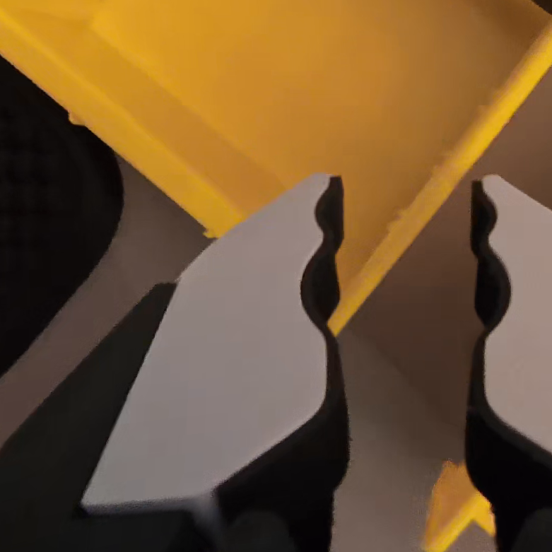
the point at (72, 287) distance from viewpoint	32.4cm
lens-to-point at (164, 302) distance	9.8cm
the point at (59, 513) range from camera	7.2cm
the point at (504, 285) depth (from camera)	8.8cm
3D dist the point at (59, 513) to the point at (504, 285)	6.6cm
d(the point at (72, 287), the point at (164, 302))	23.9cm
